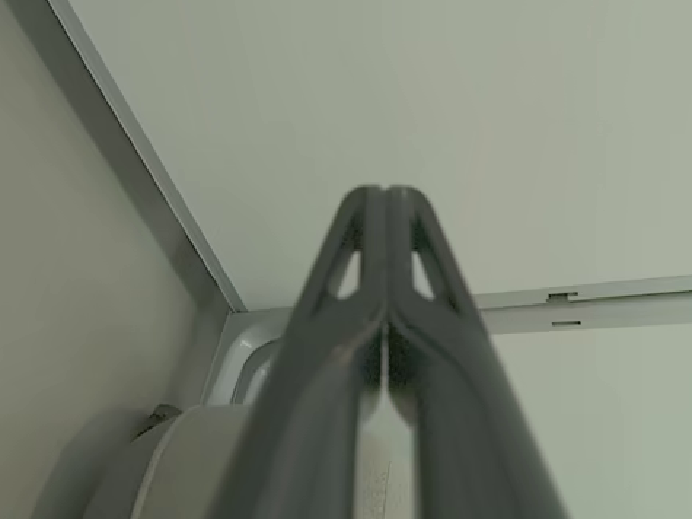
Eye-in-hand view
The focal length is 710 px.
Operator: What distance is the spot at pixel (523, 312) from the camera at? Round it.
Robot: 37 in.
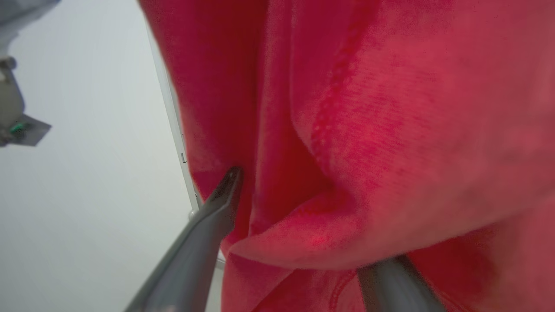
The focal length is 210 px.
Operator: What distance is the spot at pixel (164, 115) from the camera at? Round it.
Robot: 27 in.
